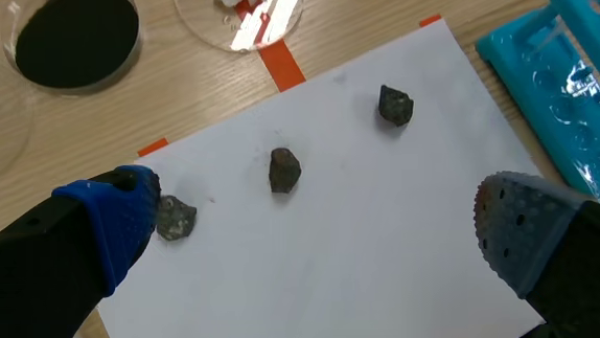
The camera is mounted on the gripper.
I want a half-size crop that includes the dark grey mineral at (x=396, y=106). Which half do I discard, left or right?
Left

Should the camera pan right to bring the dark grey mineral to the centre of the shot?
Yes

